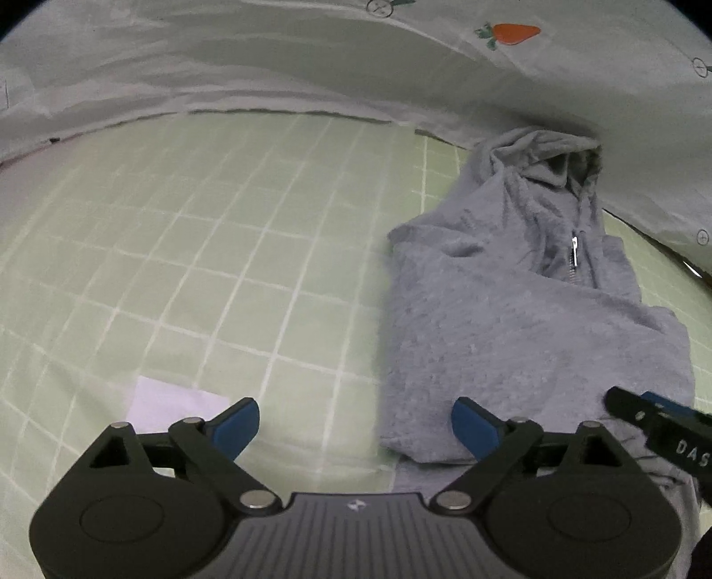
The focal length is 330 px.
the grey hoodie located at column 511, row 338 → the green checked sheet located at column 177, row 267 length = 23.0 cm
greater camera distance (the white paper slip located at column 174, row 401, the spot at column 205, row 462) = the white paper slip located at column 174, row 401
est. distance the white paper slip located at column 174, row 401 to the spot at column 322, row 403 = 8.4 cm
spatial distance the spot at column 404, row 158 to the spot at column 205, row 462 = 32.9 cm
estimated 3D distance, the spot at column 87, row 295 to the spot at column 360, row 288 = 19.9 cm
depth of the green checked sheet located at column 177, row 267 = 20.5 cm
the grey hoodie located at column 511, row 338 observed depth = 20.1 cm
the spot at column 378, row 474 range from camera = 16.2 cm
